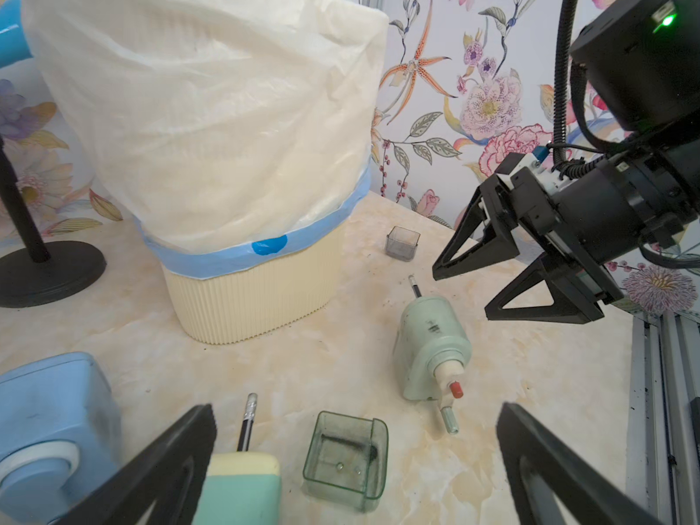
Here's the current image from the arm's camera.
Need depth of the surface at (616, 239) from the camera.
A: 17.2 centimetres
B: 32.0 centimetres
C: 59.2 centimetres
A: 17.2 centimetres
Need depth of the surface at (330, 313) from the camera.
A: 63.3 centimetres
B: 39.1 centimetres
B: 39.1 centimetres
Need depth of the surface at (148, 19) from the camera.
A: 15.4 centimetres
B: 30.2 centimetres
A: 15.4 centimetres
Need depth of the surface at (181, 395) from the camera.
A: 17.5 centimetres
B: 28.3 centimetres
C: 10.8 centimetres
B: 28.3 centimetres
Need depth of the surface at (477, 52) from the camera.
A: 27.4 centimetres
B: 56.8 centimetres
B: 56.8 centimetres
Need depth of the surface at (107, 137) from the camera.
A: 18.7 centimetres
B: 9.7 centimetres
A: 18.7 centimetres
